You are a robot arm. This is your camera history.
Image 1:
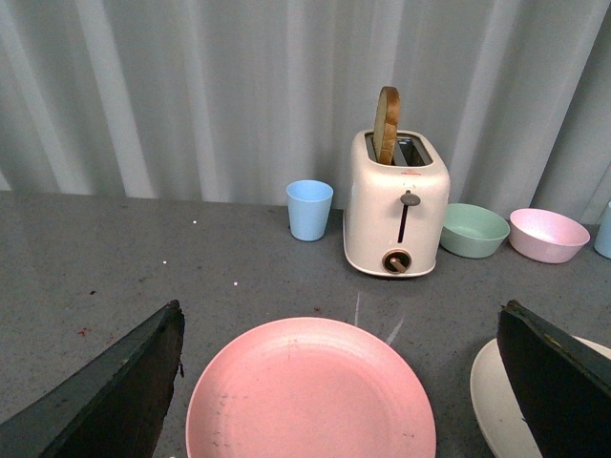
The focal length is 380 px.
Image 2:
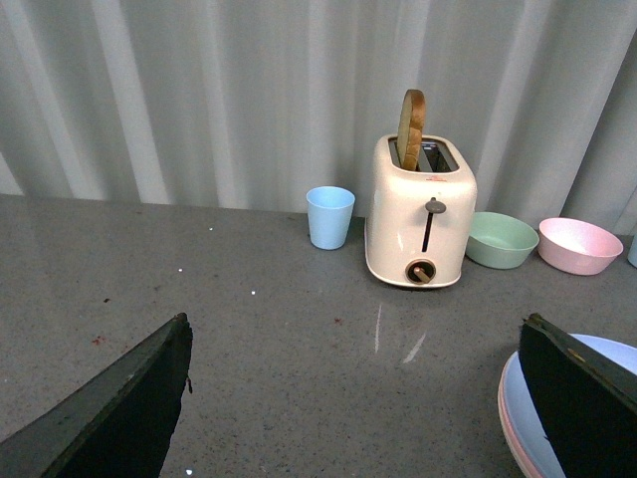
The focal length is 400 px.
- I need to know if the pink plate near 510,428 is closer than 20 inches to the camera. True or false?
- true
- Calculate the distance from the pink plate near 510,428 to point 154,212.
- 26.0 inches
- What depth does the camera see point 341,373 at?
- 17.1 inches
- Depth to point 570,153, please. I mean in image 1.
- 26.1 inches
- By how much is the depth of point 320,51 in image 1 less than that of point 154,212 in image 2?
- 5.1 inches
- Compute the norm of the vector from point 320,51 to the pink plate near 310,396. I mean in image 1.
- 20.3 inches
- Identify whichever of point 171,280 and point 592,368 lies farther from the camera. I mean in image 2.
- point 171,280
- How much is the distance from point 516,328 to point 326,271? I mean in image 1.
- 19.1 inches
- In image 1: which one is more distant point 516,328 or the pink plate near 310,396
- the pink plate near 310,396
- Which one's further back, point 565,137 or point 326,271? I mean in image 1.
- point 565,137
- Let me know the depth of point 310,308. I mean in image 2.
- 20.7 inches
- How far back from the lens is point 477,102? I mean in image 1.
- 25.0 inches
